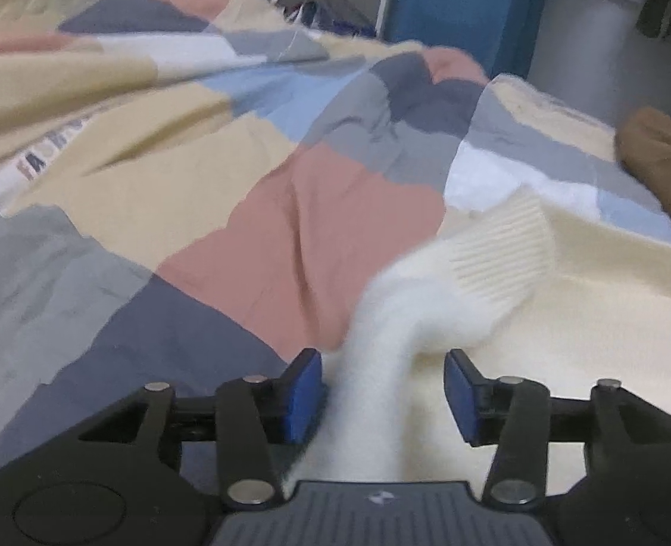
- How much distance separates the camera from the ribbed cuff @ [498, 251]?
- 22.0 cm
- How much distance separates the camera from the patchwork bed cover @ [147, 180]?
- 35.4 cm
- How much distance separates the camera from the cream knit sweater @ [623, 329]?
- 22.7 cm
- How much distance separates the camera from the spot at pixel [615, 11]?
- 159.7 cm
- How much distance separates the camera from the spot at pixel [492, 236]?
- 22.3 cm
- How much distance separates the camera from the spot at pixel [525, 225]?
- 23.1 cm
